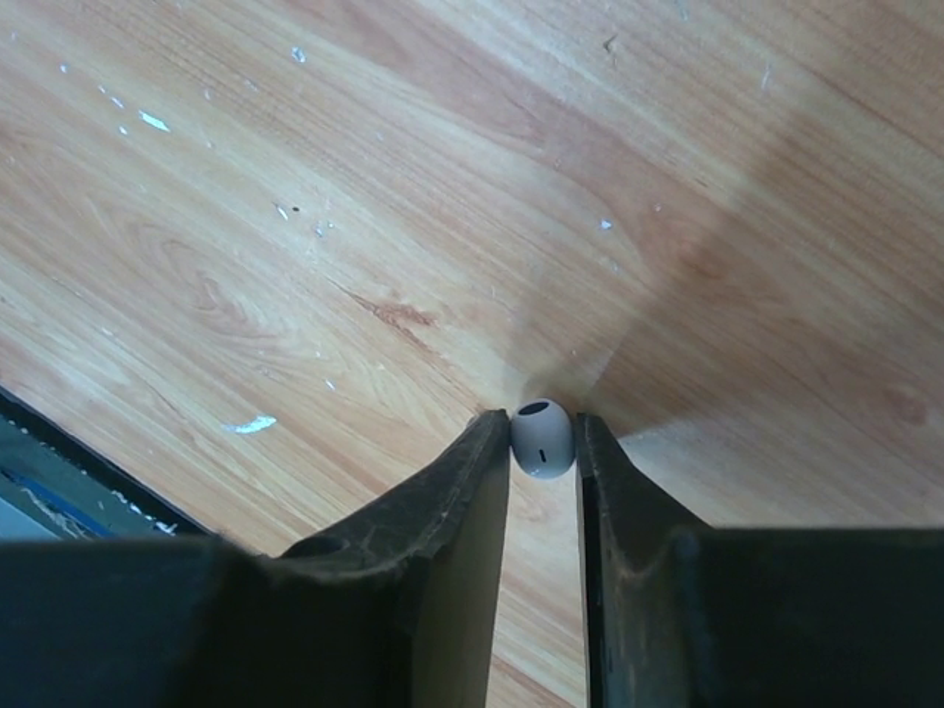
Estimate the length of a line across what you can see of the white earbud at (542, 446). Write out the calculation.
True span: about 2.0 cm
Opposite edges: (542, 398), (542, 478)
Apparent span = 478 - 398 = 80 px
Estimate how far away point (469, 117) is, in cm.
11.6
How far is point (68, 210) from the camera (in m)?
0.188
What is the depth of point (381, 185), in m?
0.134
